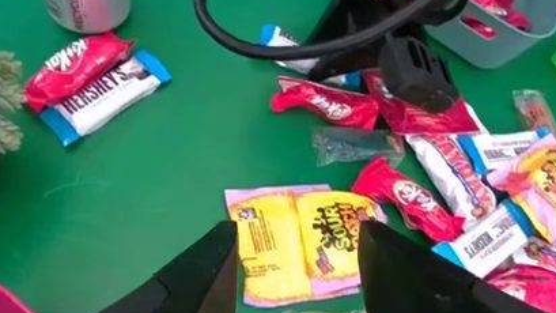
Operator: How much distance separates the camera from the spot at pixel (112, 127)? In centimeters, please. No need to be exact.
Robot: roughly 31 cm
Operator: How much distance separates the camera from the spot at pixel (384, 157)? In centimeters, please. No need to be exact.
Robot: roughly 35 cm
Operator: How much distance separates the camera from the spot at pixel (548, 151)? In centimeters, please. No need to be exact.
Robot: roughly 37 cm
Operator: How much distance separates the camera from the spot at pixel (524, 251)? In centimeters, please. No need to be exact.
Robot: roughly 33 cm
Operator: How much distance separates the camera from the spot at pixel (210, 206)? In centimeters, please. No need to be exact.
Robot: roughly 30 cm
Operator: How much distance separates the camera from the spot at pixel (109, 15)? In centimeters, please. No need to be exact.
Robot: roughly 33 cm
